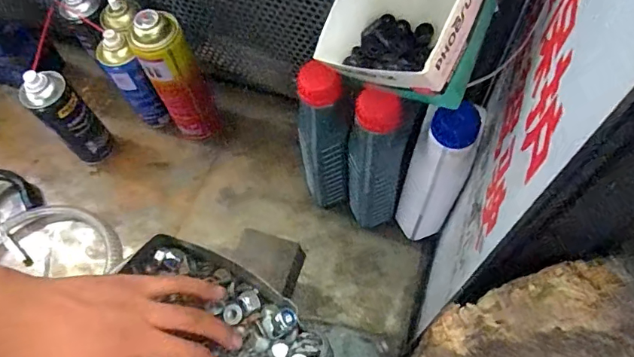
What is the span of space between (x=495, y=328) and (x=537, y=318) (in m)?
0.033

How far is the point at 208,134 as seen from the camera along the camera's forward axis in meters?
0.793

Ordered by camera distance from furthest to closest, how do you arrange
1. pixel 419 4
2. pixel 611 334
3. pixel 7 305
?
pixel 419 4, pixel 7 305, pixel 611 334

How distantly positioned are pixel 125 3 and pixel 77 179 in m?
0.281

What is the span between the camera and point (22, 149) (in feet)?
2.574

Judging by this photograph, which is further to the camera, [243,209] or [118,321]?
[243,209]

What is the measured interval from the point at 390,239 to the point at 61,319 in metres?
0.460

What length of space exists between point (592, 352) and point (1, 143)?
0.885m

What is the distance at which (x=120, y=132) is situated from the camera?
802 millimetres

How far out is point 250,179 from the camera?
0.751 metres

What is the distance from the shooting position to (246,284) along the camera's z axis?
421 millimetres

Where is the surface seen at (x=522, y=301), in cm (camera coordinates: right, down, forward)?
(10.8, 6.5, 24.8)

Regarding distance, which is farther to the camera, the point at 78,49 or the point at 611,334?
the point at 78,49

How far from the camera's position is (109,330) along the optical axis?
13.33 inches

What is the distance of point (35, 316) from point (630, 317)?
36.0cm

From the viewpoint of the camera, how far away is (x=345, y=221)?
0.713 metres

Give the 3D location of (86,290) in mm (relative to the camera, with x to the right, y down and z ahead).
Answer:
(-174, 84, 357)

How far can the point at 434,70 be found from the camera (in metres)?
0.303

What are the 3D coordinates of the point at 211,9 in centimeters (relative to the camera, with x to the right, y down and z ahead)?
(-15.6, -25.2, 70.5)

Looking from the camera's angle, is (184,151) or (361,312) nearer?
(361,312)

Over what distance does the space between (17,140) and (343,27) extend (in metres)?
0.692

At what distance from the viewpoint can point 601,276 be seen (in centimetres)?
22.3

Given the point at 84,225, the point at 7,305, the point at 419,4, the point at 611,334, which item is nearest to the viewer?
the point at 611,334
